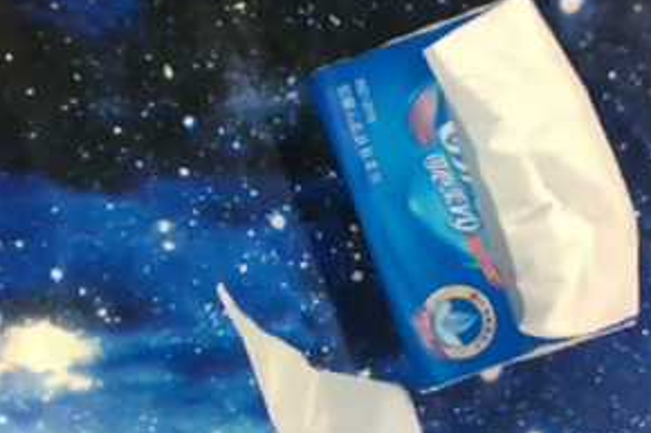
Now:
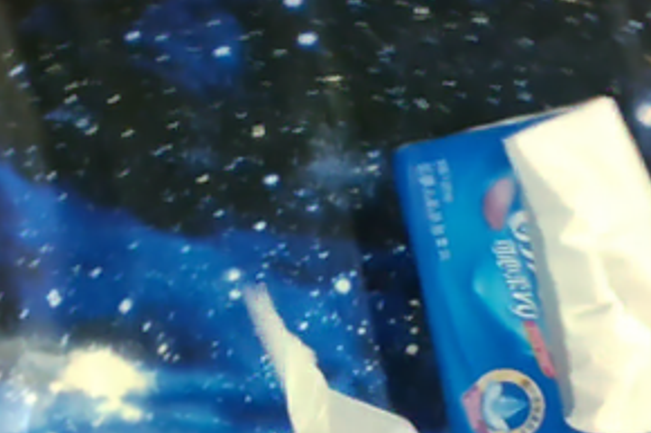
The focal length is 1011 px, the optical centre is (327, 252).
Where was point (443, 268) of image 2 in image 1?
[376, 191]
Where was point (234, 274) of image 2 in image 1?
[165, 225]
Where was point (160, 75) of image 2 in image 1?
[55, 24]
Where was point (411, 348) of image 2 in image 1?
[357, 275]
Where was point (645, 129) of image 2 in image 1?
[566, 16]
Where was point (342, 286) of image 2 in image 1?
[277, 221]
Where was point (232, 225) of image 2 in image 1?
[154, 174]
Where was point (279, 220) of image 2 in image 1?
[203, 163]
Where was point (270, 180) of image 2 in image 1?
[188, 122]
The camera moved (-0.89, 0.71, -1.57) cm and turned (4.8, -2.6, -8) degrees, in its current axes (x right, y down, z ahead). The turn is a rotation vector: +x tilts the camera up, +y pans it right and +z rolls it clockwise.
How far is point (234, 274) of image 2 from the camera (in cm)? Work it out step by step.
Match in image 1: (165, 225)
Lens distortion: small
With the camera's turn undone = (165, 225) rotated by (-4.8, 2.6, 8) degrees = (211, 290)
Shift in x = 211 - 234 = -23 px
Pixels from centre = 211 - 327 = -116 px
Depth = (focal length * move right - pixels from centre * move ahead) / shift = (1011 * (-0.89) - (-116) * (-1.57)) / (-23) = (-899.79 - 182.12) / (-23) = -1081.91 / (-23) = 47.0 cm
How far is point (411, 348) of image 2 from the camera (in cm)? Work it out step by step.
Match in image 1: (357, 275)
Lens distortion: small
With the camera's turn undone = (357, 275) rotated by (-4.8, 2.6, 8) degrees = (394, 367)
Shift in y = 367 - 348 = 19 px
Pixels from centre = 367 - 252 = 115 px
Depth = (focal length * move down - pixels from centre * move ahead) / shift = (1011 * 0.71 - 115 * (-1.57)) / 19 = (717.81 - (-180.55)) / 19 = 898.36 / 19 = 47.3 cm
